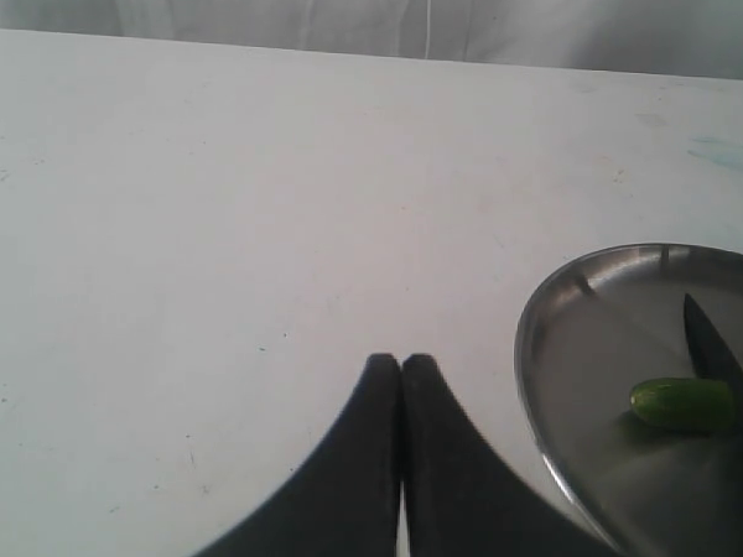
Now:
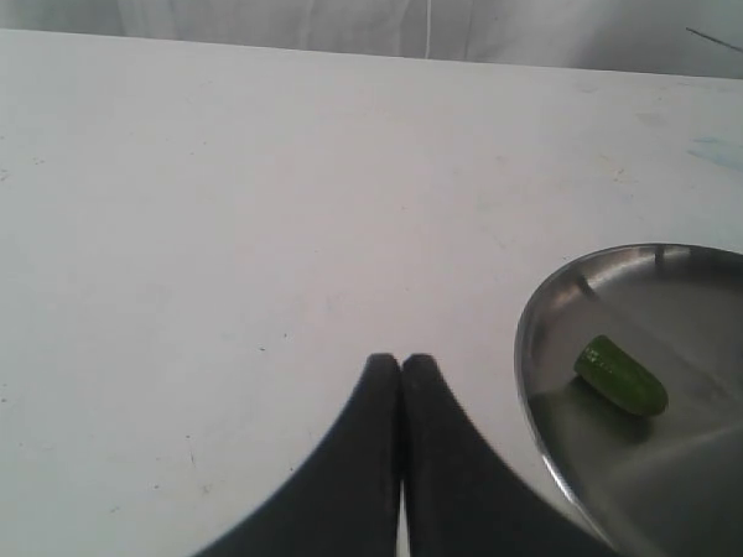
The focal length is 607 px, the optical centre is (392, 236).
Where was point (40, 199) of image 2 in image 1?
[38, 199]
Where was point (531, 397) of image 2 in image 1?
[531, 397]
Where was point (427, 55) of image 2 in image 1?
[427, 55]
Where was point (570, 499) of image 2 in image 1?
[570, 499]
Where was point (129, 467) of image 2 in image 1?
[128, 467]
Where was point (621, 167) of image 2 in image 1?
[620, 167]
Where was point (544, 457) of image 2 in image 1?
[544, 456]
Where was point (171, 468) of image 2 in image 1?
[170, 468]
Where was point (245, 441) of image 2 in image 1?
[245, 441]
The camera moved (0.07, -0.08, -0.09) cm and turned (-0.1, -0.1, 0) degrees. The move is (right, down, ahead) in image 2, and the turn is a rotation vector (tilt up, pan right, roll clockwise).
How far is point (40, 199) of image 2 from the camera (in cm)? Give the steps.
Match in image 1: (38, 199)
Lens distortion: small
Corrected for the turn = (38, 199) rotated by (0.1, 0.1, 0) degrees = (39, 198)
Shift in x = 39 - 40 = -1 px, too small to triangulate
Depth: about 42.6 cm
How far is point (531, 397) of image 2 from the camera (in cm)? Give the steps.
Match in image 1: (531, 397)
Lens distortion: small
Corrected for the turn = (531, 397) rotated by (0.1, 0.1, 0) degrees = (532, 396)
Shift in x = 532 - 531 = 1 px, too small to triangulate
Depth: about 30.9 cm
